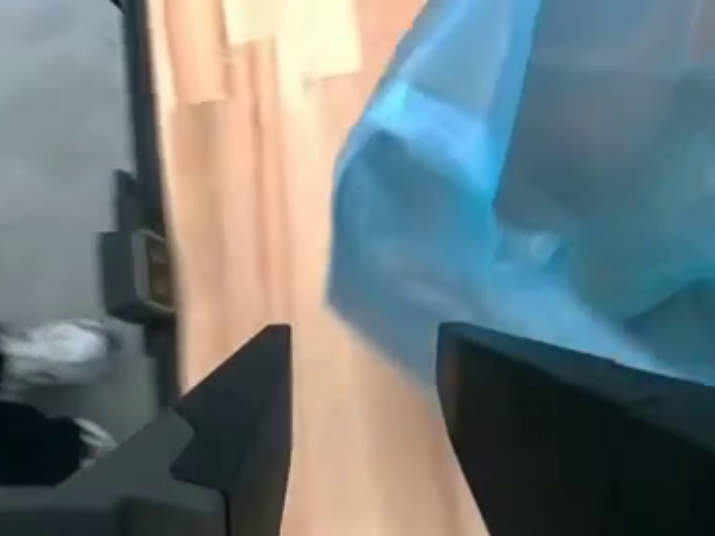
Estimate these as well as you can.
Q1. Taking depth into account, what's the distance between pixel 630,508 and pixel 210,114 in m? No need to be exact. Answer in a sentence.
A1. Going straight from pixel 630,508 to pixel 210,114 covers 0.40 meters.

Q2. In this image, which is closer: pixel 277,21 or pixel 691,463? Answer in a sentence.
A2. Comparing how far pixel 277,21 and pixel 691,463 are from the camera, the nearer is pixel 691,463.

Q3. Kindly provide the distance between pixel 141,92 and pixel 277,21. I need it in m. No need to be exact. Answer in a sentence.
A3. Measured in 3D, the distance from pixel 141,92 to pixel 277,21 is 0.10 meters.

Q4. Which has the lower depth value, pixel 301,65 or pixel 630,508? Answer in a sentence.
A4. Between pixel 301,65 and pixel 630,508, the one that comes first in depth is pixel 630,508.

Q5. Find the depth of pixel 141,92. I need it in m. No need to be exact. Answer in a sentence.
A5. The range from the camera to pixel 141,92 is 0.43 meters.

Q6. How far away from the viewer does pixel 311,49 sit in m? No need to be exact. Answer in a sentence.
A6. The camera depth at pixel 311,49 is 0.42 meters.

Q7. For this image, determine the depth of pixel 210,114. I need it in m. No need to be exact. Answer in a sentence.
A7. The range from the camera to pixel 210,114 is 0.42 meters.

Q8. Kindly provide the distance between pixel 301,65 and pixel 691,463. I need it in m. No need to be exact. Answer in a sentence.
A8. A straight line from pixel 301,65 to pixel 691,463 would be 0.40 meters long.

